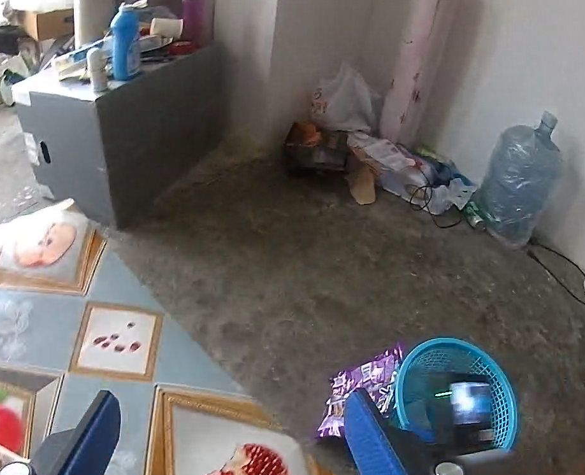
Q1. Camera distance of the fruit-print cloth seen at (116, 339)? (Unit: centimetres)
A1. Approximately 27.7 cm.

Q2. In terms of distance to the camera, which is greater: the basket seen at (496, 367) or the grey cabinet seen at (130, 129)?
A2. The grey cabinet, I'd say.

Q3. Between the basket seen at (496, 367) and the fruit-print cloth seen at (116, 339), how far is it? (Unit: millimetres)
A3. Roughly 648 mm in a straight line.

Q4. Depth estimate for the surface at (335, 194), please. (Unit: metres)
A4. Depth: 1.296 m.

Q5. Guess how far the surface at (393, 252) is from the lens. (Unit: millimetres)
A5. I'd estimate 1138 mm.

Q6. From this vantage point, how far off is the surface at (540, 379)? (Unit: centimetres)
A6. Maybe 89.0 cm.

